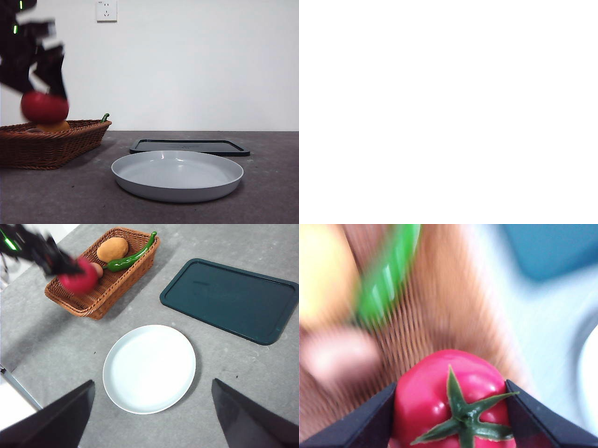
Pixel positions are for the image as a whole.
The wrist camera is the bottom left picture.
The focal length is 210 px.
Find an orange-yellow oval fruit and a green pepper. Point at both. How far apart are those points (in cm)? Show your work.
Orange-yellow oval fruit: pixel (112, 250), depth ≈ 57.5 cm
Green pepper: pixel (132, 255), depth ≈ 55.7 cm
Difference in the image plane ≈ 6.1 cm
Depth difference = 57.5 − 55.7 = 1.8 cm
Distance = √(difference in the image plane² + depth difference²) = √(6.1² + 1.8²) = 6.4 cm
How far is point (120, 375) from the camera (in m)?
0.425
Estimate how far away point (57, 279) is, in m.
0.566
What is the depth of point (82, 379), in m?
0.449
